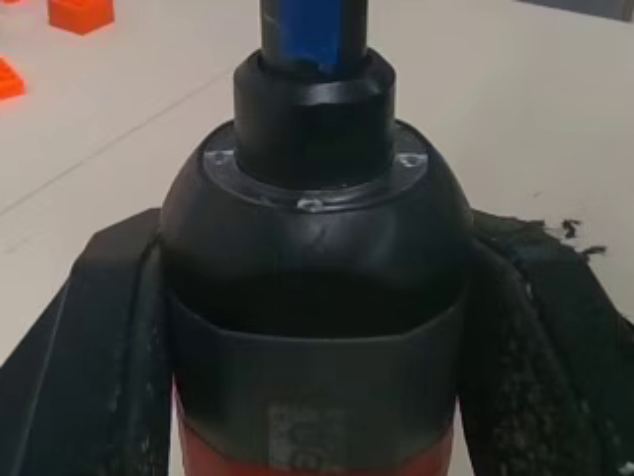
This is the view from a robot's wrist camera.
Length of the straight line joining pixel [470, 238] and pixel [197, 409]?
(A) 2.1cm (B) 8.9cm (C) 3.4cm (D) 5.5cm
C
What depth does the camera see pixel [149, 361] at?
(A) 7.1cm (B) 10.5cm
A
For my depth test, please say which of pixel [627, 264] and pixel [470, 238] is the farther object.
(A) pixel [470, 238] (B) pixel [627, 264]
B
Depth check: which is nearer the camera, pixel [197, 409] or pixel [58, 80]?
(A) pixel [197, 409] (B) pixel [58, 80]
A
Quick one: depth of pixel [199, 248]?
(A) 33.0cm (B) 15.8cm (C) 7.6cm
C
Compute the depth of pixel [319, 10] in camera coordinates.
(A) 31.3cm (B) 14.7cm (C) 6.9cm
C
